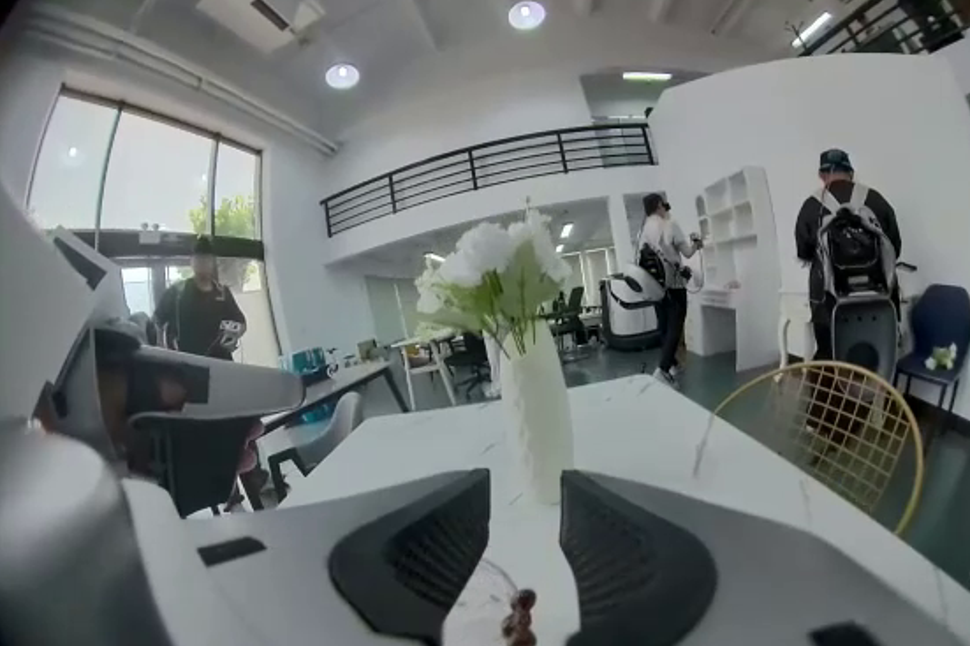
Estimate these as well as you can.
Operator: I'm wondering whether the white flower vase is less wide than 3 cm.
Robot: no
